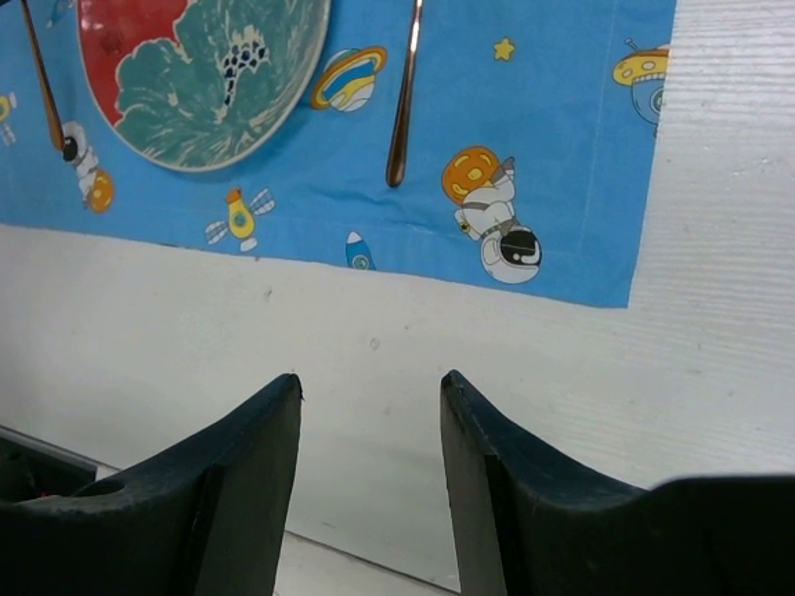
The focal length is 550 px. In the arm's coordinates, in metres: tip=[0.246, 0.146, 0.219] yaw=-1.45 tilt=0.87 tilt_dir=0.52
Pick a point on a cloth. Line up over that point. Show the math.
Cloth: pixel (521, 192)
Spot straight below the gripper: (520, 315)
Error right in the picture ≈ 0.002 m
Error up in the picture ≈ 0.070 m
Picture right, in the arm's axes = (cos(yaw), sin(yaw)) = (cos(-1.45), sin(-1.45)) = (0.121, -0.993)
Picture up, in the arm's axes = (-sin(yaw), cos(yaw)) = (0.993, 0.121)
Move = error right × picture right + error up × picture up = 0.002 × (0.121, -0.993) + 0.070 × (0.993, 0.121) = (0.070, 0.006) m
Target = tip + move = (0.246, 0.146) + (0.070, 0.006) = (0.316, 0.152) m
Length of the move = √(0.070² + 0.006²) = 0.070 m
Lined up before the move (within 0.02 m)? 0.070 ≥ 0.02, so no
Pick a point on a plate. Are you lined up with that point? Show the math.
Plate: pixel (199, 61)
Spot straight below the gripper: (520, 315)
Error right in the picture ≈ -0.218 m
Error up in the picture ≈ 0.174 m
Picture right, in the arm's axes = (cos(yaw), sin(yaw)) = (cos(-1.45), sin(-1.45)) = (0.121, -0.993)
Picture up, in the arm's axes = (-sin(yaw), cos(yaw)) = (0.993, 0.121)
Move = error right × picture right + error up × picture up = -0.218 × (0.121, -0.993) + 0.174 × (0.993, 0.121) = (0.146, 0.238) m
Target = tip + move = (0.246, 0.146) + (0.146, 0.238) = (0.392, 0.384) m
Length of the move = √(0.146² + 0.238²) = 0.279 m
Lined up (within 0.02 m)? 0.279 ≥ 0.02, so no
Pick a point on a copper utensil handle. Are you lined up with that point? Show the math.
Copper utensil handle: pixel (396, 165)
Spot straight below the gripper: (520, 315)
Error right in the picture ≈ -0.074 m
Error up in the picture ≈ 0.092 m
Picture right, in the arm's axes = (cos(yaw), sin(yaw)) = (cos(-1.45), sin(-1.45)) = (0.121, -0.993)
Picture up, in the arm's axes = (-sin(yaw), cos(yaw)) = (0.993, 0.121)
Move = error right × picture right + error up × picture up = -0.074 × (0.121, -0.993) + 0.092 × (0.993, 0.121) = (0.082, 0.085) m
Target = tip + move = (0.246, 0.146) + (0.082, 0.085) = (0.328, 0.231) m
Length of the move = √(0.082² + 0.085²) = 0.118 m
Lined up (within 0.02 m)? 0.118 ≥ 0.02, so no
